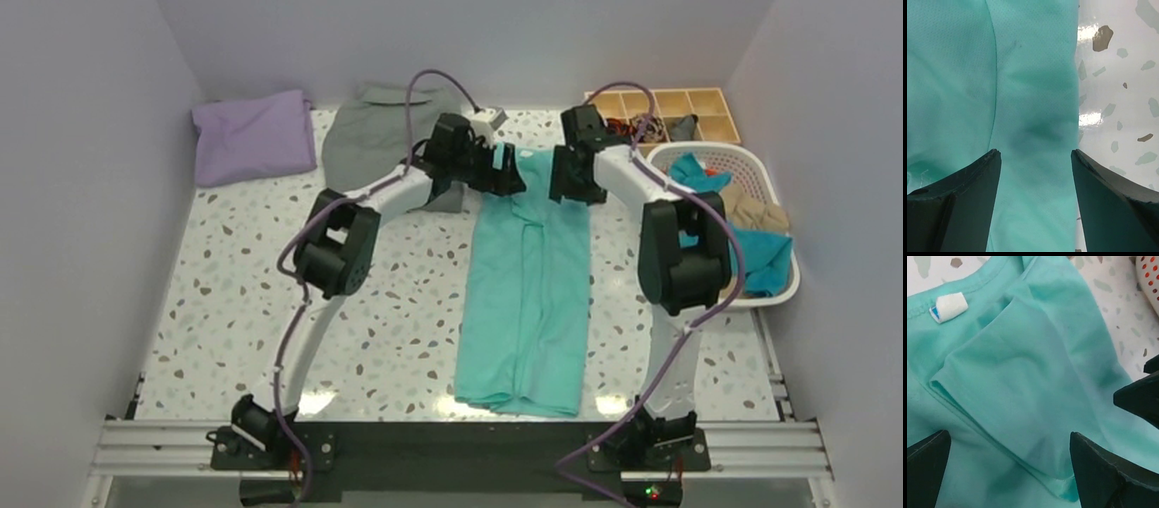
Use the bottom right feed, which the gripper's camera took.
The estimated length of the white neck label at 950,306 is 2.9 cm.
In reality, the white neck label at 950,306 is 1.7 cm wide.
